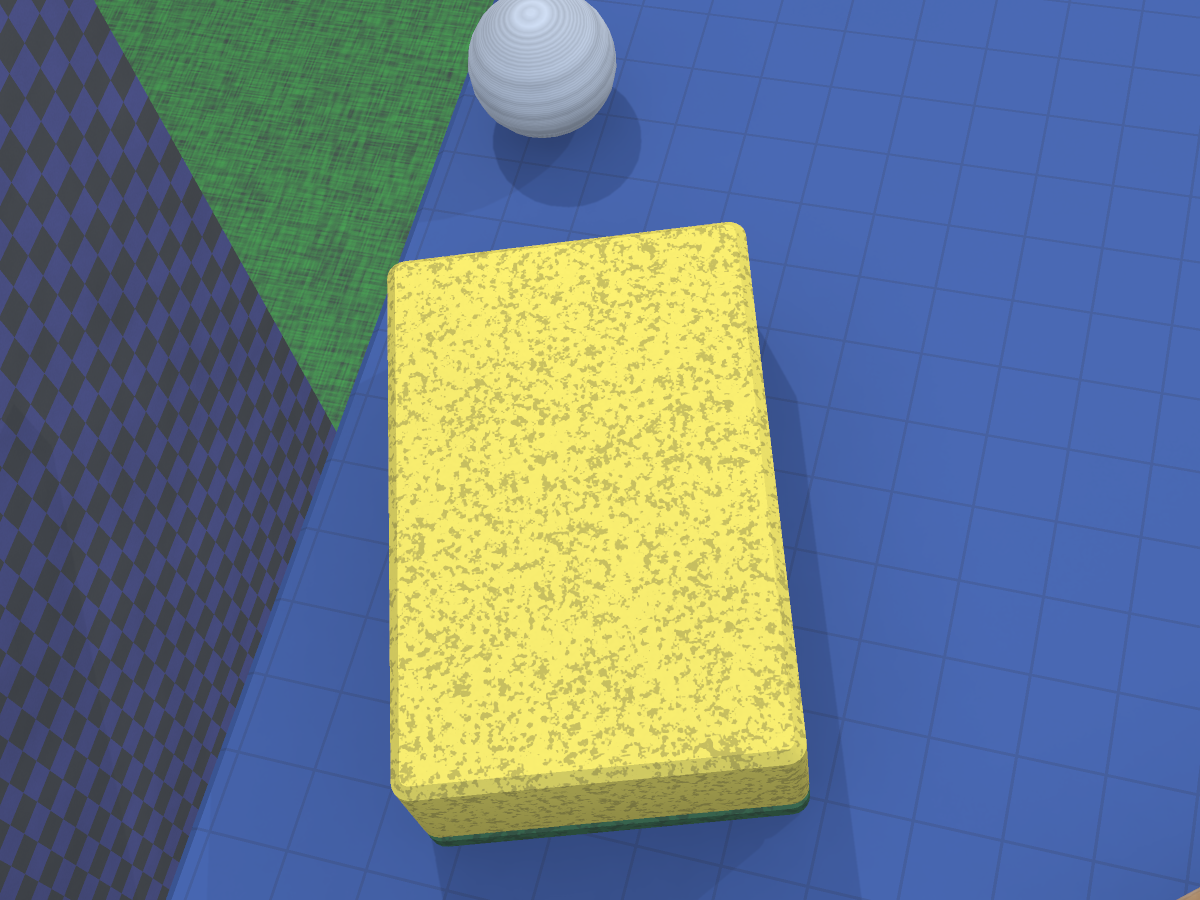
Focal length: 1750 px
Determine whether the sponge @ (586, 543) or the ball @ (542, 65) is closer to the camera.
the sponge

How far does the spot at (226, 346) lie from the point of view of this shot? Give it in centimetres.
82.4 centimeters

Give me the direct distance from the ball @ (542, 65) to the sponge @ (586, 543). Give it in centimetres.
11.6 centimeters

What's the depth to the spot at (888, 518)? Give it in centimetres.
35.1 centimeters

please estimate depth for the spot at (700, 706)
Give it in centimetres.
30.2 centimeters

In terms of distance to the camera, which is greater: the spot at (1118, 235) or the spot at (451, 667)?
the spot at (1118, 235)

